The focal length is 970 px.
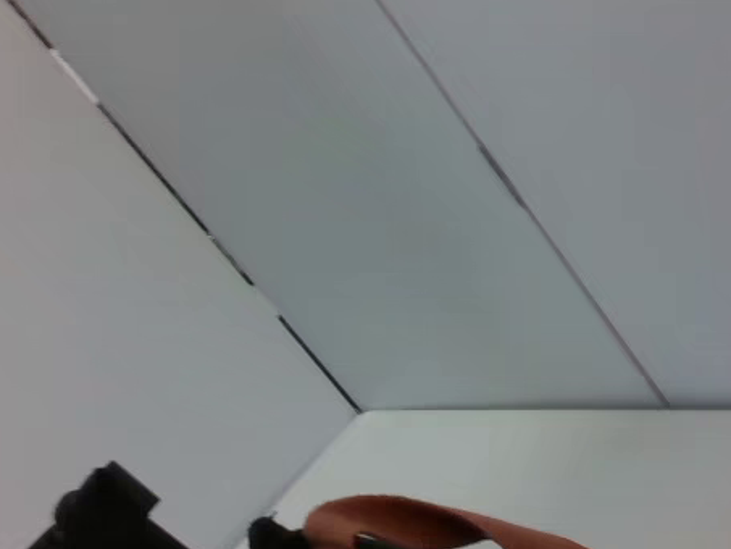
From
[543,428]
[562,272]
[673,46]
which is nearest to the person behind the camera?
[673,46]

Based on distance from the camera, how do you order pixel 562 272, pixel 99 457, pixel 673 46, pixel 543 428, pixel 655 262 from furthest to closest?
pixel 99 457 → pixel 543 428 → pixel 562 272 → pixel 655 262 → pixel 673 46

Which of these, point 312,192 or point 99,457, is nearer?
point 312,192

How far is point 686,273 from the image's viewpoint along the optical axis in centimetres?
54.4

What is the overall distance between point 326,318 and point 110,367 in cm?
20.1

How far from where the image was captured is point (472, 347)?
0.768 meters

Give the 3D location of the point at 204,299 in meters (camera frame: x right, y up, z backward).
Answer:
(-0.156, -0.024, -0.952)

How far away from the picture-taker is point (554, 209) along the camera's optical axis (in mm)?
586

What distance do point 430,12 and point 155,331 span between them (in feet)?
1.592

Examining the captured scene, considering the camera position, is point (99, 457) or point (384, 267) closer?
point (384, 267)

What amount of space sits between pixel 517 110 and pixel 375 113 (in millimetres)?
127

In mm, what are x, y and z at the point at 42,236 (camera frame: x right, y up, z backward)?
(-286, 33, -885)

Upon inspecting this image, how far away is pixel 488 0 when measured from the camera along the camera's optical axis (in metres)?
0.513

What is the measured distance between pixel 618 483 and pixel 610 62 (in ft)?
0.883

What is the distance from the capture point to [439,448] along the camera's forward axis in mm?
811

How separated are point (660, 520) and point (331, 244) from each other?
367mm

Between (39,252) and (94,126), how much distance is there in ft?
0.421

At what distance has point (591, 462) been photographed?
0.645 m

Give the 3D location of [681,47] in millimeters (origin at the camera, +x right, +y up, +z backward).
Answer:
(145, 104, -449)

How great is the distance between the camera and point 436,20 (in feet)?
1.803

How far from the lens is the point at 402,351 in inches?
33.61

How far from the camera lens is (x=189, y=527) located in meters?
0.920
